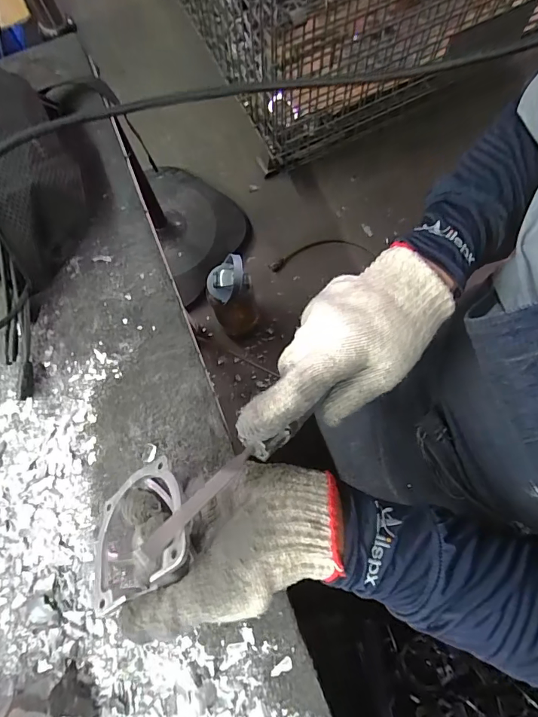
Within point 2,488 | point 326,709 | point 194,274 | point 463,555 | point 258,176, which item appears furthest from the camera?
point 258,176

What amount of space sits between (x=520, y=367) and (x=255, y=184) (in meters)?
1.283

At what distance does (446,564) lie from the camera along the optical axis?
276 millimetres

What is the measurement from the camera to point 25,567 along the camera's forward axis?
0.359 m

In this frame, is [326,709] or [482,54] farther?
[482,54]

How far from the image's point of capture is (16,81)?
41.5 centimetres

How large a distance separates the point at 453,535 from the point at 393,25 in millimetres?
1188

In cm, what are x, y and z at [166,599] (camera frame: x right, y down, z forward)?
(-6.0, 14.0, 24.4)

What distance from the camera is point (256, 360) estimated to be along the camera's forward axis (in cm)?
119.0

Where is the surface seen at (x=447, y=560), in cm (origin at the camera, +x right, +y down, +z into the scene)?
(11.7, 13.3, 27.6)

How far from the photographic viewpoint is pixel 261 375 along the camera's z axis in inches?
46.67

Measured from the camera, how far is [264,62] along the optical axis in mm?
1075

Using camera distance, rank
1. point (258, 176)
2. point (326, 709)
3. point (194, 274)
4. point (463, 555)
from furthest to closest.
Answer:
point (258, 176) → point (194, 274) → point (326, 709) → point (463, 555)

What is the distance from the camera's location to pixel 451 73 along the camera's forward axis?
126.2 cm

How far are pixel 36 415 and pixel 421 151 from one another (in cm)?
149.0

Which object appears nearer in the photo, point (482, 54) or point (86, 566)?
point (86, 566)

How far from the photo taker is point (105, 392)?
1.288 ft

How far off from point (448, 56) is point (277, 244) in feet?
2.318

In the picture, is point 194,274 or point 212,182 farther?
point 212,182

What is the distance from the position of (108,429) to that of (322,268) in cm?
101.6

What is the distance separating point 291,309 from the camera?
1239 millimetres

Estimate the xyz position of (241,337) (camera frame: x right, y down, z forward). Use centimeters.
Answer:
(-7.8, -5.9, 119.9)

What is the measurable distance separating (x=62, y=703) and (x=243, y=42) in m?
1.587
